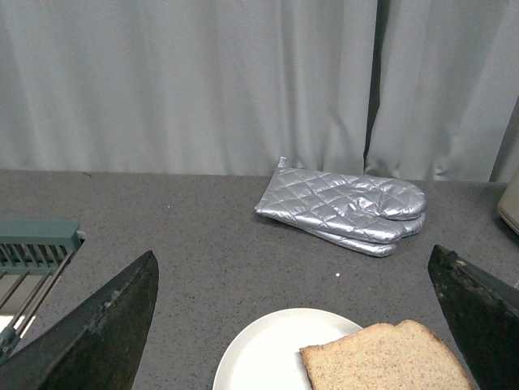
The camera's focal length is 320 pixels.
> What's the range from the camera to the silver oven mitts? Round it.
Approx. 0.52m.
> Distance of the white plate from the lens? Round it.
Approx. 0.35m.
> Depth estimate for the bread, please. Round it.
Approx. 0.31m.
> Give me the longest visible dimension of the silver oven mitts. Round it.
Approx. 0.26m.
